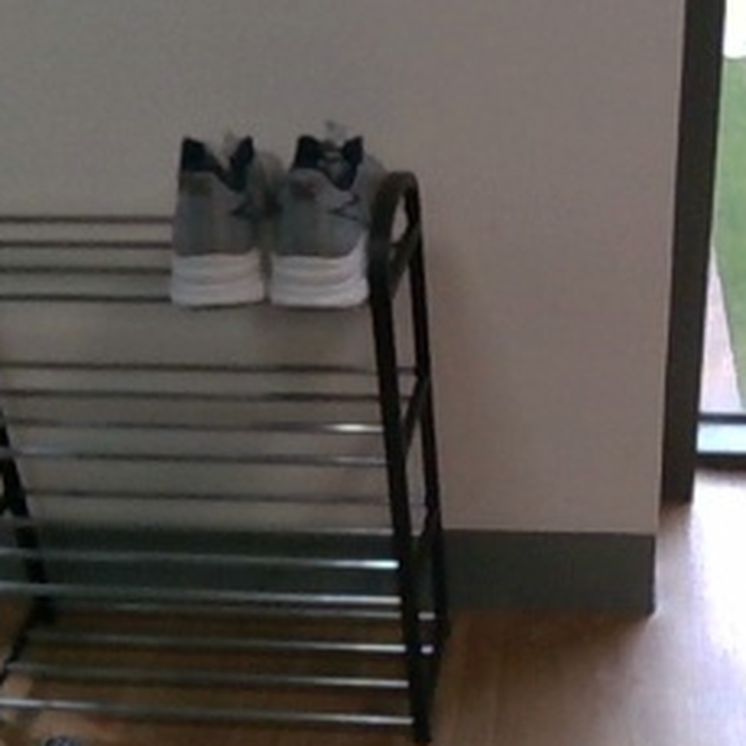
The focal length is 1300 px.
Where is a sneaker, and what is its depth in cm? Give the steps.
Position in the image: (222, 186)
Endpoints: (176, 222), (264, 222)
Size in the image = 264 - 176 = 88 px
Physical size ≈ 6.9 cm
Depth = focal length · physical size / size in the image = 1300 · 6.9 / 88 = 101.9 cm
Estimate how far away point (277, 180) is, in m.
1.14
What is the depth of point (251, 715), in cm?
127.0
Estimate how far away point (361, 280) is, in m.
1.05
